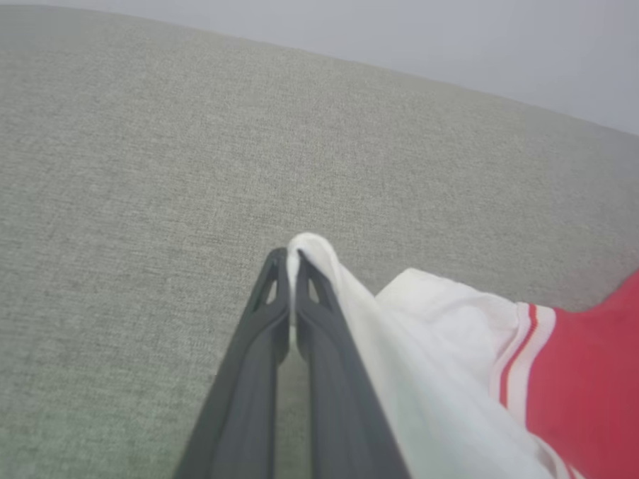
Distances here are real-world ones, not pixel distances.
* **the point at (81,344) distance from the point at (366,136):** 21.0 centimeters
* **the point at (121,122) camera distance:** 20.8 centimeters
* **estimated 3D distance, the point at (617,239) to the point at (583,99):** 50.2 centimeters
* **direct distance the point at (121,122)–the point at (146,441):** 18.2 centimeters
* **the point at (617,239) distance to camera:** 23.7 centimeters
